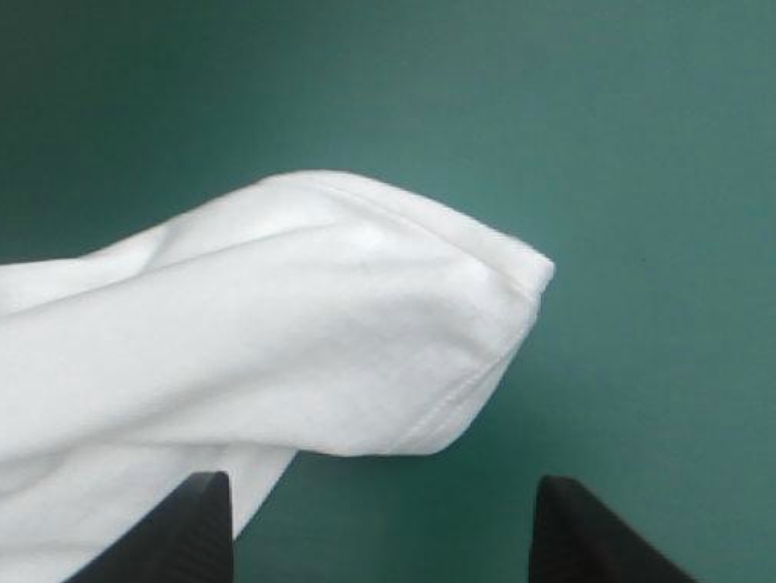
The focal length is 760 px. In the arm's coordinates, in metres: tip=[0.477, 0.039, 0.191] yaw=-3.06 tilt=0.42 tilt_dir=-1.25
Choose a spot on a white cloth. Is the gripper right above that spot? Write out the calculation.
White cloth: pixel (321, 311)
Spot straight below the gripper: (412, 453)
Gap right in the picture ~ -0.025 m
Gap up in the picture ~ 0.040 m
Picture right, in the arm's axes = (cos(yaw), sin(yaw)) = (cos(-3.06), sin(-3.06)) = (-0.997, -0.082)
Picture up, in the arm's axes = (-sin(yaw), cos(yaw)) = (0.082, -0.997)
Move = gap right * picture right + gap up * picture up = -0.025 * (-0.997, -0.082) + 0.040 * (0.082, -0.997) = (0.028, -0.038) m
Target = tip + move = (0.477, 0.039) + (0.028, -0.038) = (0.505, 0.001) m
Distance to move = sqrt(0.028**2 + (-0.038)**2) = 0.047 m
Lined up (within 0.02 m)? 0.047 >= 0.02, so no
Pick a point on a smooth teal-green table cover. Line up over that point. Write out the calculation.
Smooth teal-green table cover: pixel (670, 142)
Spot straight below the gripper: (412, 453)
Gap right in the picture ~ 0.075 m
Gap up in the picture ~ 0.093 m
Picture right, in the arm's axes = (cos(yaw), sin(yaw)) = (cos(-3.06), sin(-3.06)) = (-0.997, -0.082)
Picture up, in the arm's axes = (-sin(yaw), cos(yaw)) = (0.082, -0.997)
Move = gap right * picture right + gap up * picture up = 0.075 * (-0.997, -0.082) + 0.093 * (0.082, -0.997) = (-0.067, -0.099) m
Target = tip + move = (0.477, 0.039) + (-0.067, -0.099) = (0.410, -0.060) m
Distance to move = sqrt((-0.067)**2 + (-0.099)**2) = 0.120 m
Lined up to begin with (within 0.02 m)? 0.120 >= 0.02, so no
